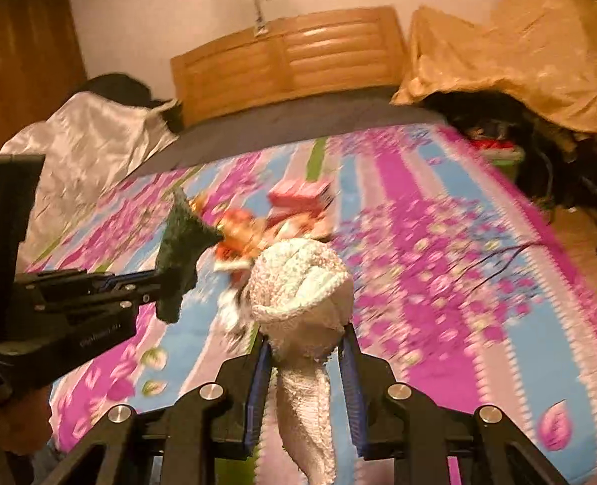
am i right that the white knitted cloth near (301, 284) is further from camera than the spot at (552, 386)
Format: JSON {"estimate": false}
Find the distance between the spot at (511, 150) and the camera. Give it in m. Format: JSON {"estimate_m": 1.054}
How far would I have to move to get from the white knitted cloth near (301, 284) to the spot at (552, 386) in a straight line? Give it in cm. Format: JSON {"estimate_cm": 28.4}
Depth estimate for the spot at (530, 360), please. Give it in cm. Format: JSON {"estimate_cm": 22.8}
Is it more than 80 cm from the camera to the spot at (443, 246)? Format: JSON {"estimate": false}
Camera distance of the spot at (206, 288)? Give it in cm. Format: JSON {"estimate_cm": 45.9}
